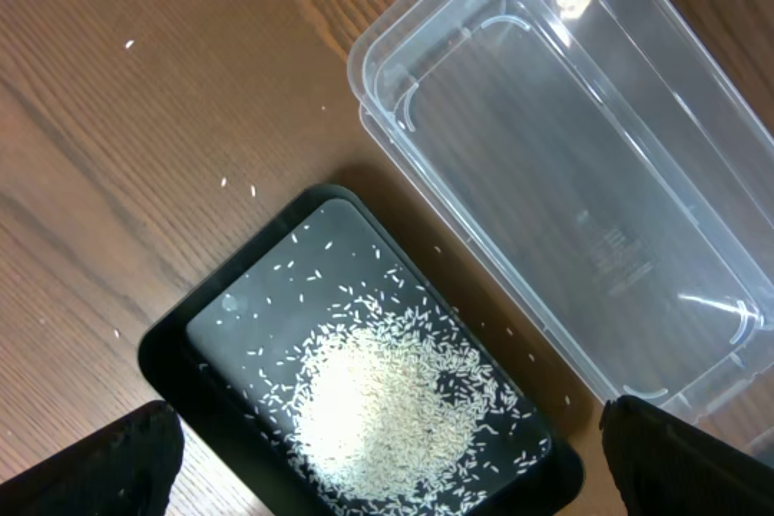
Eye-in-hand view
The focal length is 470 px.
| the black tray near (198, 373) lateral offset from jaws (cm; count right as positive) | -14.0 |
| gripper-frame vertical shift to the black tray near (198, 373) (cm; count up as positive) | -15.7 |
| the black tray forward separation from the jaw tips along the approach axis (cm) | 20.2 |
